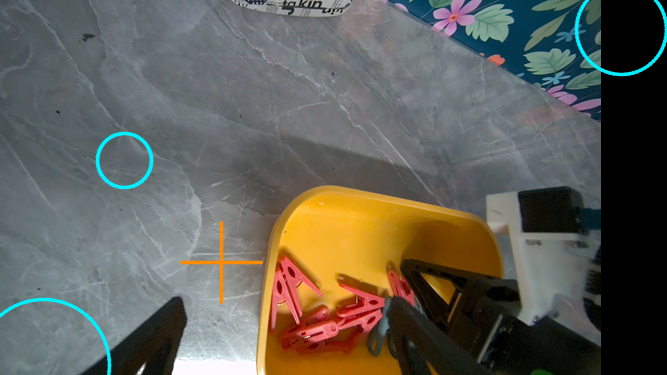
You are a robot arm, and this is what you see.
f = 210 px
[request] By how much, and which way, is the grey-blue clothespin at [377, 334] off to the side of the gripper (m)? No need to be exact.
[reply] 0.09 m right
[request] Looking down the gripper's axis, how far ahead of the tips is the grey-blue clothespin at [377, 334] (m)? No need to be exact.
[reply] 0.07 m
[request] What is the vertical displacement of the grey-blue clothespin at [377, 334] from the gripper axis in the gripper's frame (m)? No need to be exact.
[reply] 0.14 m down
